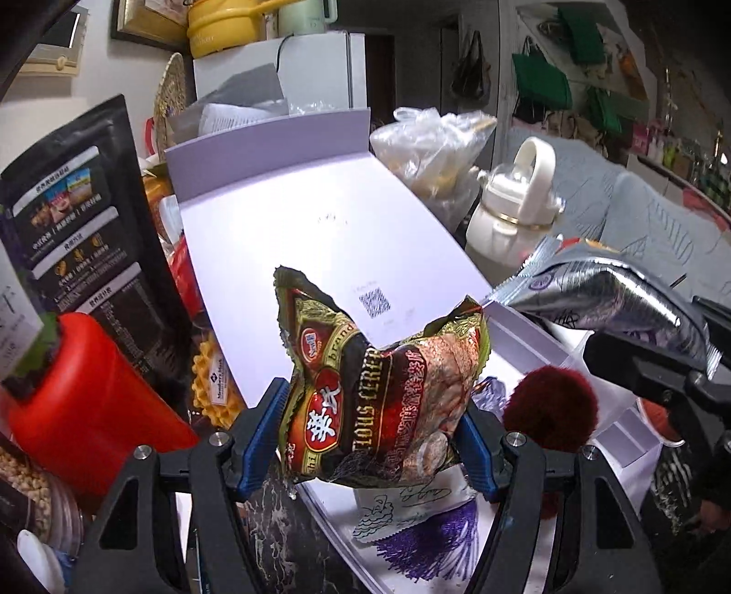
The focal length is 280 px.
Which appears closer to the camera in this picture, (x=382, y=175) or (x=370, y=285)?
(x=370, y=285)

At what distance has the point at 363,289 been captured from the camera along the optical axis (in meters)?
0.20

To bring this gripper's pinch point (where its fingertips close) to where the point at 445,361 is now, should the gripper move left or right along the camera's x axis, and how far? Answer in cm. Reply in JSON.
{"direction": "right", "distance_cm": 2.5}

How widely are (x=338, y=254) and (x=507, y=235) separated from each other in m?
0.14

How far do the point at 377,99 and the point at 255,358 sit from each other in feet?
12.32

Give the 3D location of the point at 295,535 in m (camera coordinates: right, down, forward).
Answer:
(-0.048, 0.157, 0.143)

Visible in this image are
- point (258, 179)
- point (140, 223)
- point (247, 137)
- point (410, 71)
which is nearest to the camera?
point (140, 223)

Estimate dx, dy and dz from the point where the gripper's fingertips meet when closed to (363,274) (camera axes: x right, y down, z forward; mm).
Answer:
(0, -60, 76)

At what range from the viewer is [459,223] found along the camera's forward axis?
363mm

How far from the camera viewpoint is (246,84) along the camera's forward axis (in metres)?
0.27

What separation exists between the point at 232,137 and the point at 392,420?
0.25 meters

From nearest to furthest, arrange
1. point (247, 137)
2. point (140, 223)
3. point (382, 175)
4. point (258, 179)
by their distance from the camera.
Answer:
point (140, 223), point (247, 137), point (258, 179), point (382, 175)

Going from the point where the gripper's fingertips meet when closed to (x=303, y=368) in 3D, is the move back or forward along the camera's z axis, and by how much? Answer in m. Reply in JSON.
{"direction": "back", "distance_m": 0.036}

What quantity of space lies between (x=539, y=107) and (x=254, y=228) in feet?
6.32

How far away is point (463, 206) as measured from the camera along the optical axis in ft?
1.11

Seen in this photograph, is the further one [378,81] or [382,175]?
[378,81]

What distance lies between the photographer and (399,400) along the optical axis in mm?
77

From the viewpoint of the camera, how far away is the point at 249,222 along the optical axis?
20.6 centimetres

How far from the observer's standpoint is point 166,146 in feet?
0.95

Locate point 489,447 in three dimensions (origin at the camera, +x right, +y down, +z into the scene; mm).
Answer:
(38, 42, 71)

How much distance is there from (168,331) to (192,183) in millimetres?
132

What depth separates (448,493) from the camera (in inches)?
5.49

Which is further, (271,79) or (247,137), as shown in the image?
(271,79)

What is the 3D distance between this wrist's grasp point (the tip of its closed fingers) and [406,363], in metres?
0.06

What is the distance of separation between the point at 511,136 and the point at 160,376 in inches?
37.72

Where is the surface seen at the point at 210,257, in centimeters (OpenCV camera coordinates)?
(-11.4, -3.9, 18.5)

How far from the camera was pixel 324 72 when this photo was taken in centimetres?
52.7
